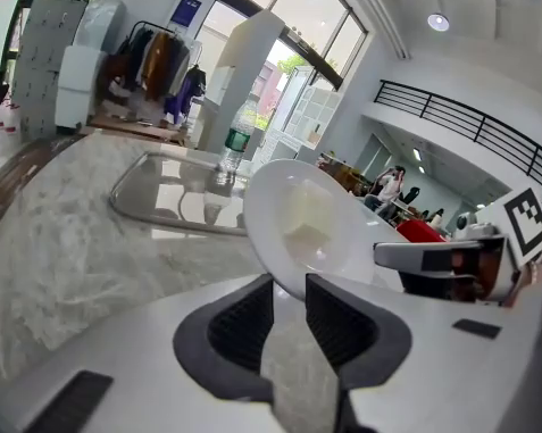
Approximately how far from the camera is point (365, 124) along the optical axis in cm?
439.0

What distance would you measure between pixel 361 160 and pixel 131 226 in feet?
21.634

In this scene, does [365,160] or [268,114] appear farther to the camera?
[365,160]

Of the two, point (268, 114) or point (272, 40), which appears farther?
point (268, 114)

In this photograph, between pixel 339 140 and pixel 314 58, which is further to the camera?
pixel 339 140

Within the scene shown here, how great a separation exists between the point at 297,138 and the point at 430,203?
19.809 ft

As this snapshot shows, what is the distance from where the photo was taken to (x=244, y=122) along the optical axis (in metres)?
0.416

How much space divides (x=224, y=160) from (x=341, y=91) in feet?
15.170

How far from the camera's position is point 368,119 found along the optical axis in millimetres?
4315

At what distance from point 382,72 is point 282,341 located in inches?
246.05

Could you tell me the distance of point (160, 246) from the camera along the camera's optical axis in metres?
0.210

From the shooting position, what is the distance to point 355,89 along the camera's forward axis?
11.149 ft

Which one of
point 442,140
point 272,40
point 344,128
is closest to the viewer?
point 272,40

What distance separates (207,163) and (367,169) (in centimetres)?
687.2

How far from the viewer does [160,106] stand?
1960 mm

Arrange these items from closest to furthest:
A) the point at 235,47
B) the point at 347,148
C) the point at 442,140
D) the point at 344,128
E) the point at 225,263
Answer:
the point at 225,263
the point at 235,47
the point at 442,140
the point at 344,128
the point at 347,148

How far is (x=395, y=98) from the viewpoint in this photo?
10.979 ft

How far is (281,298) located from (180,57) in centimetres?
280.9

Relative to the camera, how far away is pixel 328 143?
4.224 meters

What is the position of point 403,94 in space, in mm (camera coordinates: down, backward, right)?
(-3290, -3153, 3683)

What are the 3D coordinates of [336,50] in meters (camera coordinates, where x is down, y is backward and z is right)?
(-4.046, -2.806, 1.555)

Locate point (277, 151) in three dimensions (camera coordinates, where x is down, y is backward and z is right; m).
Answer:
(-1.212, -3.041, 0.116)

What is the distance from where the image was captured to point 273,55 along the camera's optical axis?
2.695 metres
